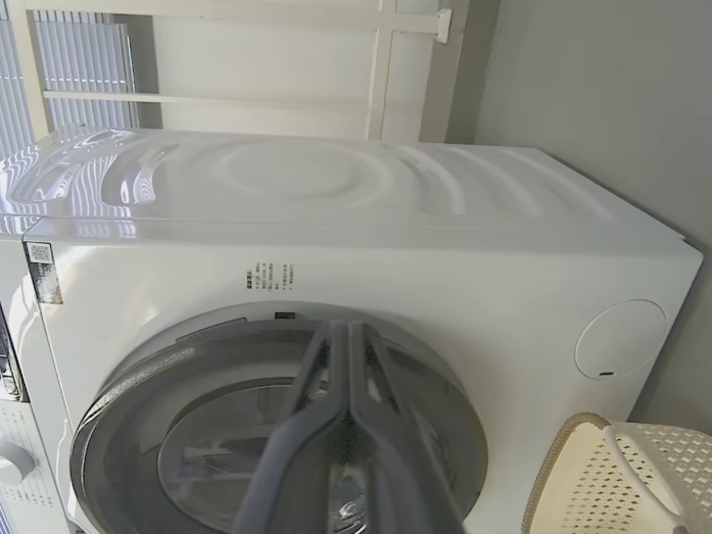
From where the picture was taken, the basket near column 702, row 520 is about 38.5 cm away.
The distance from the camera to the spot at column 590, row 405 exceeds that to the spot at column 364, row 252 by 13.3 cm.
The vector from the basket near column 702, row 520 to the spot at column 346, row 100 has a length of 99.0 cm.
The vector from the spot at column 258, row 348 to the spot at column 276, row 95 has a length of 80.5 cm.
